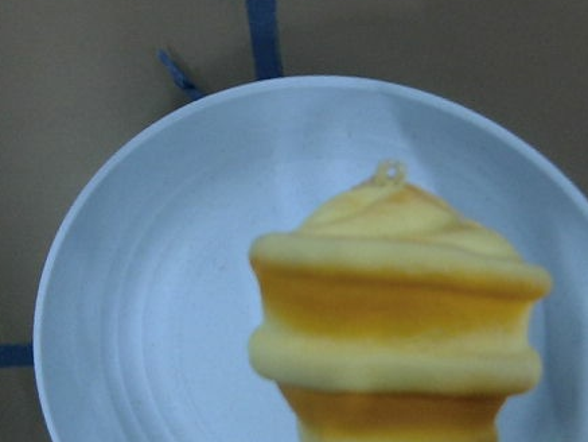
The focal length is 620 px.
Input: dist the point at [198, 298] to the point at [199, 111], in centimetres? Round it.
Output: 7
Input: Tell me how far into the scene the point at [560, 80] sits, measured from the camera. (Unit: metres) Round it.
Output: 0.19
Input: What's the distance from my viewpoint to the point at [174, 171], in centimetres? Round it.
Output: 21
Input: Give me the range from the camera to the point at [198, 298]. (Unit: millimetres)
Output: 230
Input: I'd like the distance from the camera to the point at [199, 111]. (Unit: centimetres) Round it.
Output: 19
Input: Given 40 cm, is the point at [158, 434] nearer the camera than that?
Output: yes
